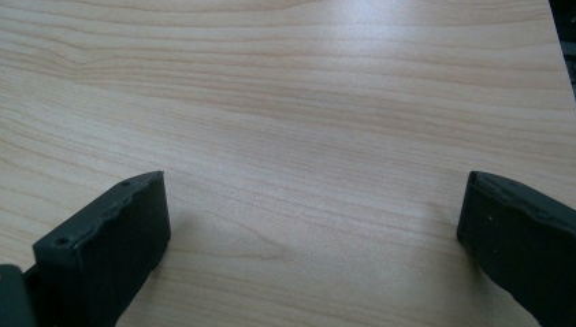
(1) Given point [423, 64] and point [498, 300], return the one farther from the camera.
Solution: Point [423, 64]
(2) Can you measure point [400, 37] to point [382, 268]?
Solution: Roughly 0.104 metres
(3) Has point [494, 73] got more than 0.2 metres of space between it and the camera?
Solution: No
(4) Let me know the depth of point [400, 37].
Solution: Roughly 0.137 metres
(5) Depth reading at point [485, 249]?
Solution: Roughly 0.075 metres
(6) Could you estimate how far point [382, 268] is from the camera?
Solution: Roughly 0.093 metres
